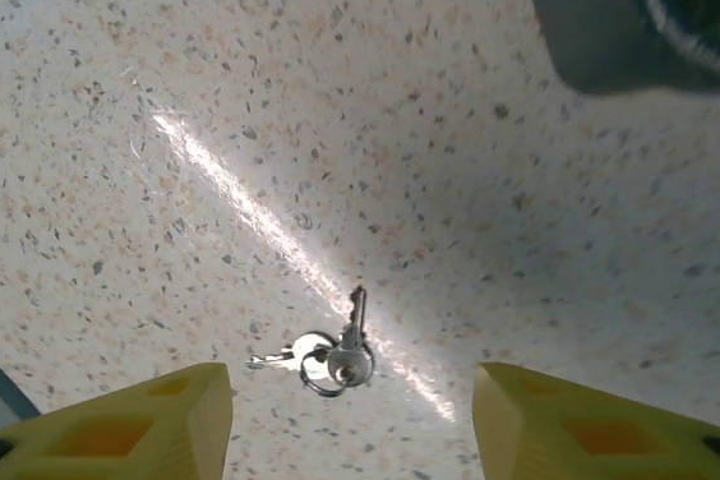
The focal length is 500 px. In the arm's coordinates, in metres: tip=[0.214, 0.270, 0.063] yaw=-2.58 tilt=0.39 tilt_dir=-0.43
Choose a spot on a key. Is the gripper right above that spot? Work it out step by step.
Key: pixel (345, 361)
Where the gripper would land: (391, 297)
Gap right in the picture ~ -0.013 m
Gap up in the picture ~ -0.021 m
Picture right, in the arm's axes = (cos(yaw), sin(yaw)) = (cos(-2.58), sin(-2.58)) = (-0.846, -0.533)
Picture up, in the arm's axes = (-sin(yaw), cos(yaw)) = (0.533, -0.846)
Move = gap right * picture right + gap up * picture up = -0.013 * (-0.846, -0.533) + (-0.021) * (0.533, -0.846) = (0.000, 0.025) m
New position = tip + move = (0.214, 0.270) + (0.000, 0.025) = (0.214, 0.295) m
Length of the move = sqrt(0.000**2 + 0.025**2) = 0.025 m
Lined up (within 0.02 m)? 0.025 >= 0.02, so no
